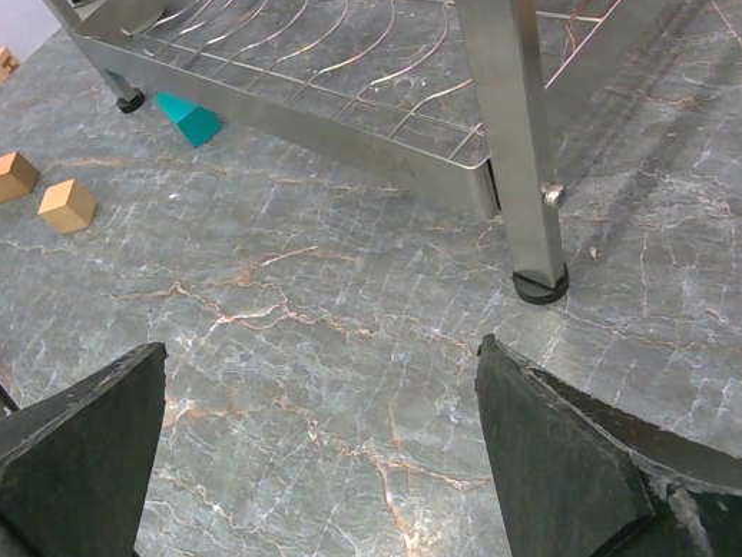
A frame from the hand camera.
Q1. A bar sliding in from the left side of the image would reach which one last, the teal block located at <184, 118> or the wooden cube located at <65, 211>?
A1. The teal block

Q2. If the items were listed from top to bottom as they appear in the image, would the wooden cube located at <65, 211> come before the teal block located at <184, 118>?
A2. No

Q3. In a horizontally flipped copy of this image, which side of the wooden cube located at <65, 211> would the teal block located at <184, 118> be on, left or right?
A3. Left

